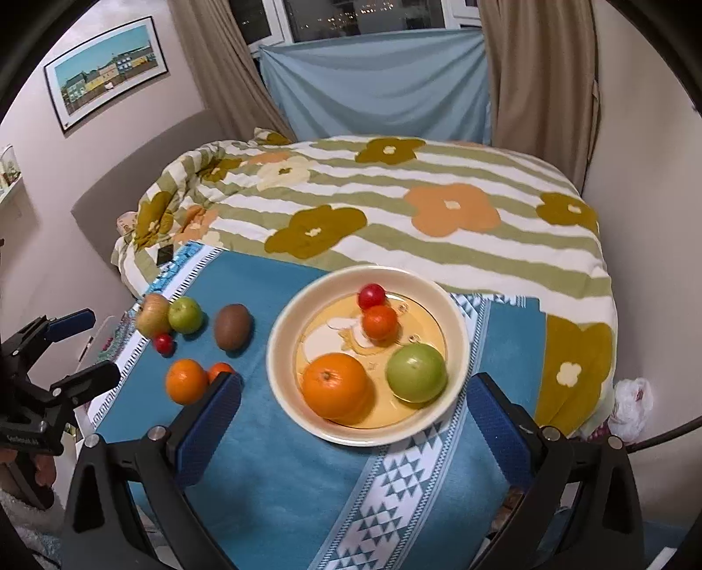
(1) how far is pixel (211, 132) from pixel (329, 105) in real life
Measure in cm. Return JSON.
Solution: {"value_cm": 77.4}
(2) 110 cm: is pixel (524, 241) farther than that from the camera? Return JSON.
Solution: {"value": false}
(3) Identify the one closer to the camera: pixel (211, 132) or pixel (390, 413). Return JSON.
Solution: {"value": "pixel (390, 413)"}
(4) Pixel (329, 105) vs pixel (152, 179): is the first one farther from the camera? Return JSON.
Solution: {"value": true}
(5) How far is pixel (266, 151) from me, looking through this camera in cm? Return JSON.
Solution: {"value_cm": 122.5}
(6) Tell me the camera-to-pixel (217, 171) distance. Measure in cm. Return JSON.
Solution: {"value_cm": 114.0}
